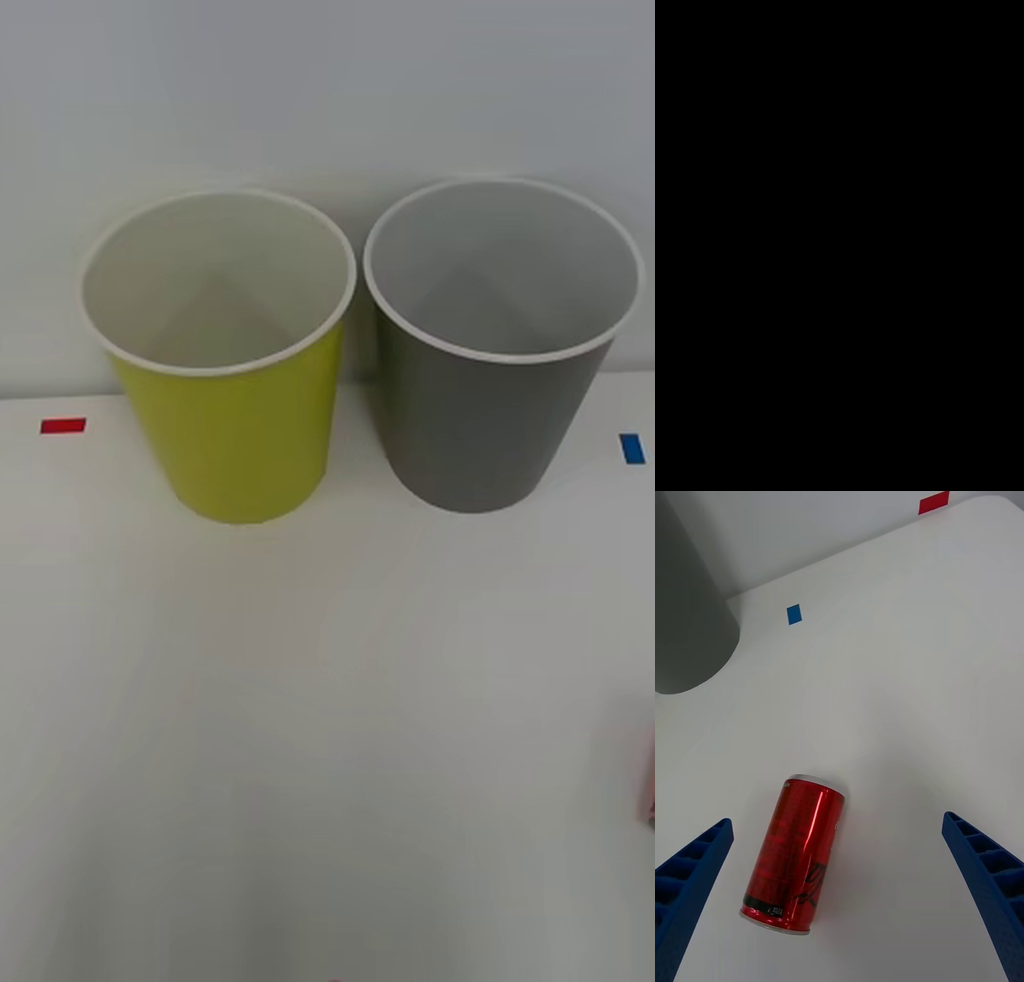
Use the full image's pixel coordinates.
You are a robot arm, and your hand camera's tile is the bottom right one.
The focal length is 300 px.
[request] checking depth order, point [994, 672] or the can at [795, 854] nearer the camera?
[A] the can at [795, 854]
[B] point [994, 672]
[reply] A
[request] Is point [969, 901] further away from the camera than point [957, 637]?
[A] Yes
[B] No
[reply] B
[request] Work out how far point [1002, 808] is from the camera's viewpoint.
[A] 23.3 centimeters
[B] 16.5 centimeters
[C] 32.9 centimeters
[reply] A
[request] what is distance of point [726, 940] to the camera
[A] 11.4 centimeters
[B] 24.1 centimeters
[C] 50.7 centimeters
[reply] B
